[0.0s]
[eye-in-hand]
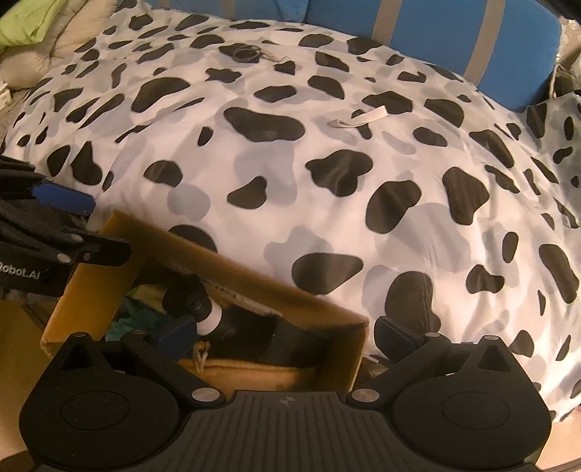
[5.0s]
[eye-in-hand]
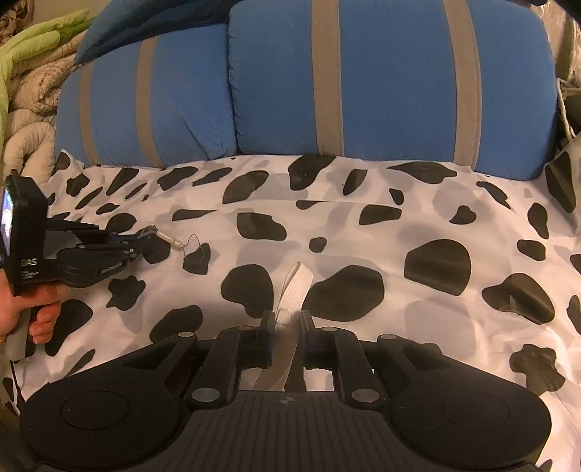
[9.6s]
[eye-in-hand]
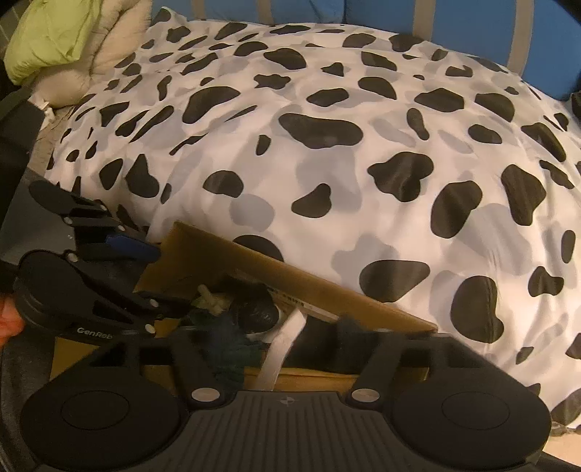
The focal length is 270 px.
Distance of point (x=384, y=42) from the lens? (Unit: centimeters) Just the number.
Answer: 41.8
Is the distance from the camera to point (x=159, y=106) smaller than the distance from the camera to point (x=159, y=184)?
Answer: No
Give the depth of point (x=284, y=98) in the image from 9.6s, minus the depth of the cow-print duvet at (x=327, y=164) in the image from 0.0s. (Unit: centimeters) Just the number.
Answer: 6.9
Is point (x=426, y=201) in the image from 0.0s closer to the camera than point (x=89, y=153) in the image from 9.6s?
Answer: Yes
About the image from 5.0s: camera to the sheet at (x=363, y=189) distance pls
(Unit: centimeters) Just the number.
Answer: 35.7
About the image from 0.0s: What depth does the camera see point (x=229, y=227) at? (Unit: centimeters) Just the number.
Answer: 26.1
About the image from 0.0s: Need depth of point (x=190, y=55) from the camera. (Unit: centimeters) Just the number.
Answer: 38.4
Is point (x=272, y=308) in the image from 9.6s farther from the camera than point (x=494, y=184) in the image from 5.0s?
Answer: No
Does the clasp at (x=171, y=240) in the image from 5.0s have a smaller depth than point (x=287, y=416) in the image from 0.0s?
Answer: No
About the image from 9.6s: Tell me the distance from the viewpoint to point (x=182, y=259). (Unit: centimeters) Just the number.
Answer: 28.0
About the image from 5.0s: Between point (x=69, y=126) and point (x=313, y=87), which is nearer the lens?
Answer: point (x=313, y=87)
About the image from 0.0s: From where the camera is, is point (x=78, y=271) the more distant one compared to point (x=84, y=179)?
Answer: No
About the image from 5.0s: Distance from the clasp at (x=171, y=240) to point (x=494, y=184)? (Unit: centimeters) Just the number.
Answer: 48.4
